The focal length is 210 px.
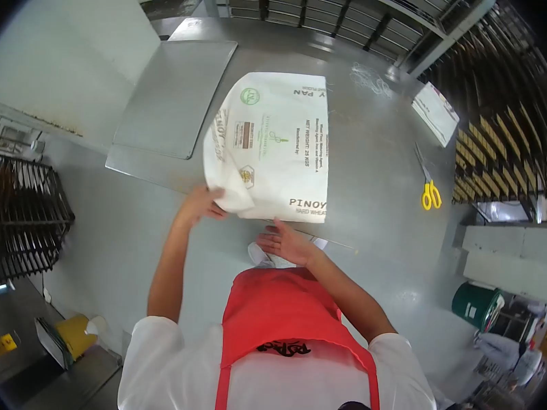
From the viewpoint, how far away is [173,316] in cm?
36.2

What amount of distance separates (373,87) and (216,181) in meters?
0.593

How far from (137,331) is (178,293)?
5.33 inches

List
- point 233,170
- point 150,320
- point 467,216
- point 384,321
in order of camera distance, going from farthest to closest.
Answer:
point 467,216 → point 233,170 → point 384,321 → point 150,320

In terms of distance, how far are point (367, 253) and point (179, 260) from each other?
53.0cm

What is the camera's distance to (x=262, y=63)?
0.575m

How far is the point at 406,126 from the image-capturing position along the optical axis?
22.49 inches

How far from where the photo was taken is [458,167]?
98.9cm

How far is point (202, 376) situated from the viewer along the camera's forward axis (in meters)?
0.172

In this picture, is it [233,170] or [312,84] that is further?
[312,84]

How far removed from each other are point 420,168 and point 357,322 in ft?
1.702

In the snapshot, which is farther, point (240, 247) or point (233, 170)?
point (240, 247)

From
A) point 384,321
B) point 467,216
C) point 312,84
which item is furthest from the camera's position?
point 467,216

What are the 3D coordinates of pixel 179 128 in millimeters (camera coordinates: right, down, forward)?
(-275, -230, 546)

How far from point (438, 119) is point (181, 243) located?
0.947m

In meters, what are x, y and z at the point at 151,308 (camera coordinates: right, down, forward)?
(-0.255, 0.214, 0.345)

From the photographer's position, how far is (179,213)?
0.410m

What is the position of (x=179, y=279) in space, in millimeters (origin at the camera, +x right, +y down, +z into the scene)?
(-201, 156, 394)

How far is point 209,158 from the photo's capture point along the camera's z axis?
1.640 ft

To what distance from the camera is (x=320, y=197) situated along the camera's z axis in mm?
551

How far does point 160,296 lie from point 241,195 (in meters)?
0.292

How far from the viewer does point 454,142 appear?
58.5 cm
